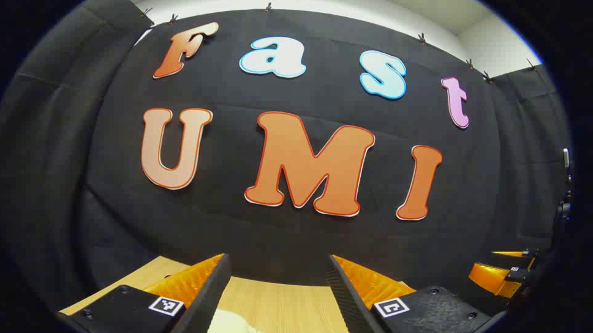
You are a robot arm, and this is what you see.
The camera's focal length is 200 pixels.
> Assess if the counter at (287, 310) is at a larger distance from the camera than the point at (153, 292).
yes
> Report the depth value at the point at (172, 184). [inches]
That's 24.7 in.
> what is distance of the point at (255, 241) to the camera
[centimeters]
Depth: 66.2 cm.
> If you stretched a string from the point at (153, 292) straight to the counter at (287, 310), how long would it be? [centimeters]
About 70.8 cm apart.
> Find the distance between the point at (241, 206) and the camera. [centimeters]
Around 65.3 cm.
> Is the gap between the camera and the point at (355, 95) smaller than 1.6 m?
yes
